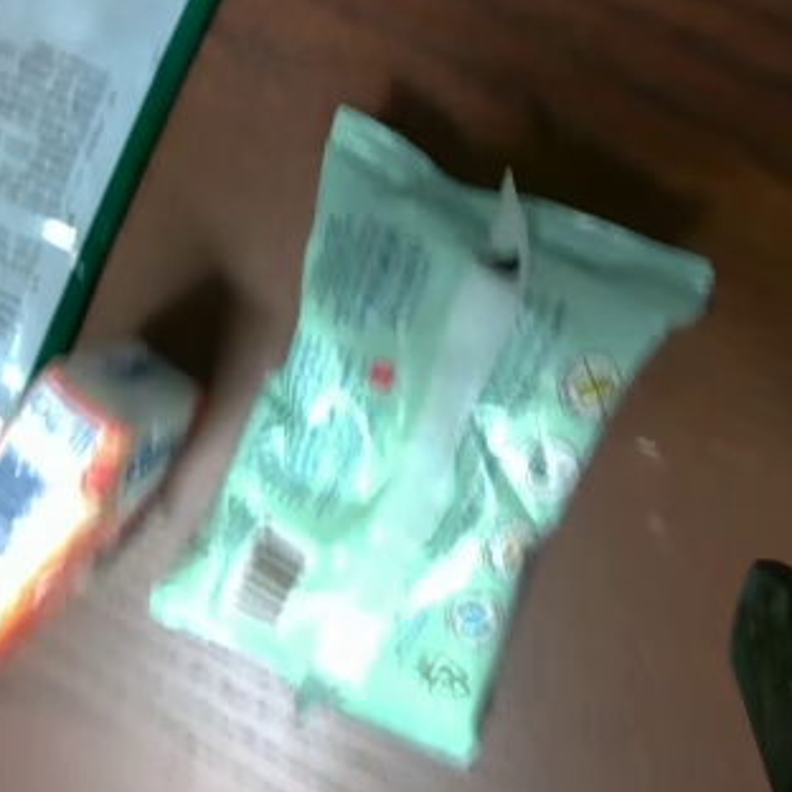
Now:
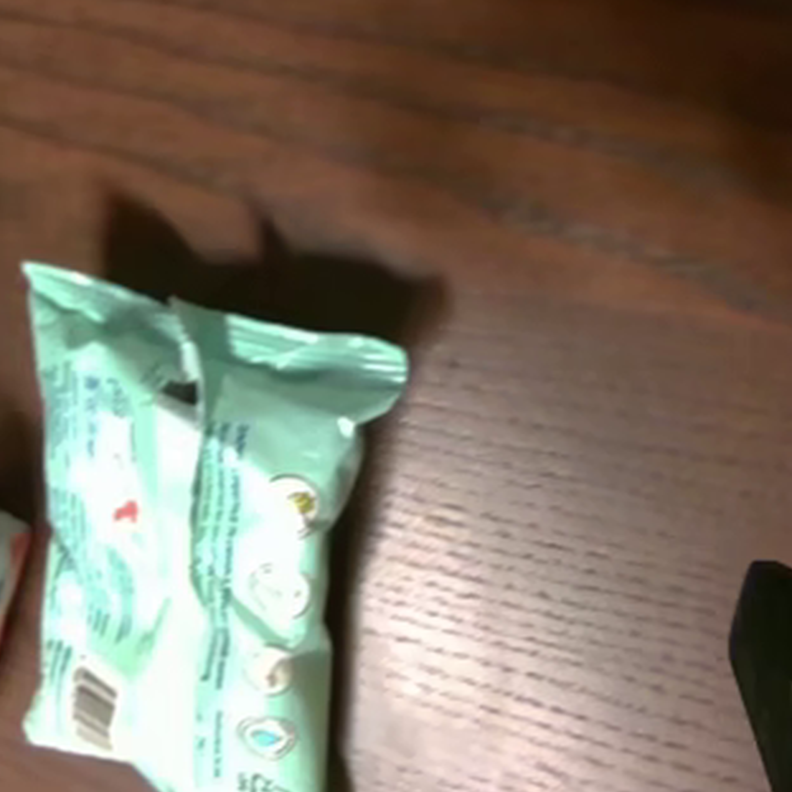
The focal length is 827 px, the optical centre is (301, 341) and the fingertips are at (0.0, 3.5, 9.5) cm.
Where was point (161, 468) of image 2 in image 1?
[448, 332]
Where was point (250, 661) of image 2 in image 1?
[493, 530]
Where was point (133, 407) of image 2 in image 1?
[433, 268]
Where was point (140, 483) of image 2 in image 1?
[409, 345]
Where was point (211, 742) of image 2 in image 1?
[408, 615]
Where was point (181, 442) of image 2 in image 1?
[489, 310]
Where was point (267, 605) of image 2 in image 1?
[527, 475]
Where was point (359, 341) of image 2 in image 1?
[668, 253]
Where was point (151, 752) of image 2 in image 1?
[326, 625]
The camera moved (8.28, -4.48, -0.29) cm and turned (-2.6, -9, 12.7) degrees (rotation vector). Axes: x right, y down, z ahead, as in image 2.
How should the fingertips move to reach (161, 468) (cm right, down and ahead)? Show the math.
In image 1: (448, 332)
Lens distortion: small
Without the rotation = (448, 332) rotated by (2.6, 9, -12.7) degrees = (576, 245)
Shift in x = 576 - 161 = 415 px
Pixels from centre = 576 - 301 = 275 px
Depth = (focal length · move right - pixels from centre · move ahead) / shift = (827 · 8.28 - 275 · (-0.29)) / 415 = (6847.56 - (-79.75)) / 415 = 6927.31 / 415 = 16.7 cm
Right of the camera = (x - centre x) · depth / focal length = (161 - 301) · 16.7 / 827 = -2.8 cm
Down from the camera = (y - centre y) · depth / focal length = (468 - 341) · 16.7 / 827 = 2.6 cm
From the fingertips = (right, down, depth) - fingertips = (-2.8, 2.6, 16.7) - (0.0, 3.5, 9.5) = (-2.8, -0.9, 7.2) cm
Would the fingertips close on that exact spot? no
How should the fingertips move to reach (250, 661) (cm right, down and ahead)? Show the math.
In image 1: (493, 530)
Lens distortion: small
Without the rotation = (493, 530) rotated by (2.6, 9, -12.7) degrees = (668, 437)
Shift in x = 668 - 250 = 418 px
Pixels from centre = 668 - 301 = 367 px
Depth = (focal length · move right - pixels from centre · move ahead) / shift = (827 · 8.28 - 367 · (-0.29)) / 418 = (6847.56 - (-106.43)) / 418 = 6953.99 / 418 = 16.6 cm
Right of the camera = (x - centre x) · depth / focal length = (250 - 301) · 16.6 / 827 = -1.0 cm
Down from the camera = (y - centre y) · depth / focal length = (661 - 341) · 16.6 / 827 = 6.4 cm
From the fingertips = (right, down, depth) - fingertips = (-1.0, 6.4, 16.6) - (0.0, 3.5, 9.5) = (-1.0, 2.9, 7.1) cm
Would the fingertips close on that exact spot? no
